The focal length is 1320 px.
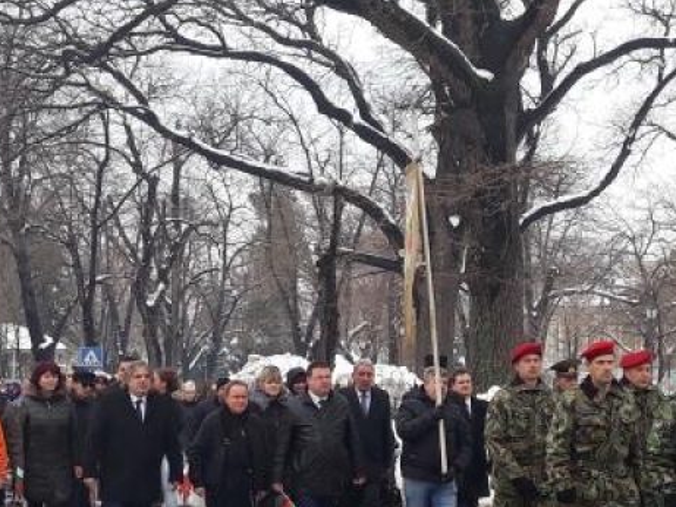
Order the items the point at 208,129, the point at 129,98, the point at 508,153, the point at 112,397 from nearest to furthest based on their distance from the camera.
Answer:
1. the point at 112,397
2. the point at 508,153
3. the point at 129,98
4. the point at 208,129

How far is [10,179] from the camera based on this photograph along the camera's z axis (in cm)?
2976

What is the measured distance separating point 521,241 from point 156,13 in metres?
7.06

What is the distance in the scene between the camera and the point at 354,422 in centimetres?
1140

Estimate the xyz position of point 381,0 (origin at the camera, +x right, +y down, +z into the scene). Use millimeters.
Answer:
(659, -3760, 19836)

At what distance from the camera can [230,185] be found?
49086 mm

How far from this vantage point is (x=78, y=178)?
39076 mm

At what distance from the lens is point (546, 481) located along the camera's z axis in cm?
919

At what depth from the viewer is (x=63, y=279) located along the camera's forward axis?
66142 mm

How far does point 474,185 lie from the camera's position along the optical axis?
20089mm

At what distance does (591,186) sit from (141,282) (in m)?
17.7

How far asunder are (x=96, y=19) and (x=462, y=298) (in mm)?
27997

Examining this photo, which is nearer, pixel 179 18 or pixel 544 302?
pixel 179 18

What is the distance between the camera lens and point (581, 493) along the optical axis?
8.73m

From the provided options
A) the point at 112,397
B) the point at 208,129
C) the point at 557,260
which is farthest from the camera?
the point at 557,260

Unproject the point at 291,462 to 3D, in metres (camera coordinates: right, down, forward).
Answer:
(-0.40, 1.78, 11.29)

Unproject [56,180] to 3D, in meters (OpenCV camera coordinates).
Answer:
(-7.61, -1.96, 36.63)

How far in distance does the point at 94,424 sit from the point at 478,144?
1202cm

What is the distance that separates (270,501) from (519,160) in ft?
38.9

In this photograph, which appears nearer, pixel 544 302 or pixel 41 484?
pixel 41 484

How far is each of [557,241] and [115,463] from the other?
45217 millimetres

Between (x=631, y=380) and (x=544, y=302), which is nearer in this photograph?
(x=631, y=380)

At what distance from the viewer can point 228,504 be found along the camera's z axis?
11153 mm
